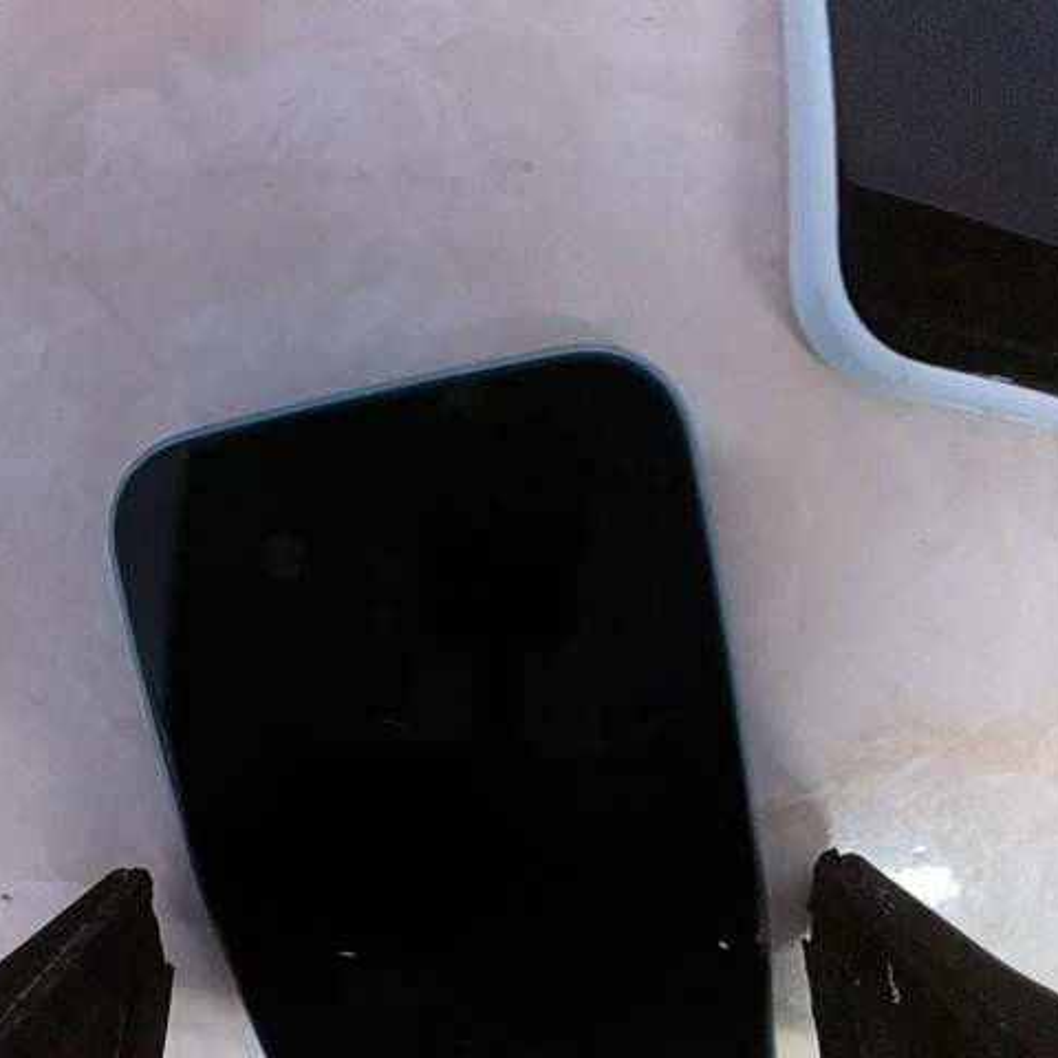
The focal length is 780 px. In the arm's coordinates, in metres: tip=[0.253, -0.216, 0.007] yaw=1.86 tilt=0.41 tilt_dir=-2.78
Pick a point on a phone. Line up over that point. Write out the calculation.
Phone: pixel (441, 706)
Where the gripper would land: (483, 915)
Error right in the picture ≈ -0.005 m
Error up in the picture ≈ 0.030 m
Picture right, in the arm's axes = (cos(yaw), sin(yaw)) = (cos(1.86), sin(1.86)) = (-0.285, 0.958)
Picture up, in the arm's axes = (-sin(yaw), cos(yaw)) = (-0.958, -0.285)
Move = error right × picture right + error up × picture up = -0.005 × (-0.285, 0.958) + 0.030 × (-0.958, -0.285) = (-0.027, -0.013) m
Target = tip + move = (0.253, -0.216) + (-0.027, -0.013) = (0.226, -0.229) m
Length of the move = √((-0.027)² + (-0.013)²) = 0.030 m
Lined up to begin with (within 0.02 m)? 0.030 ≥ 0.02, so no
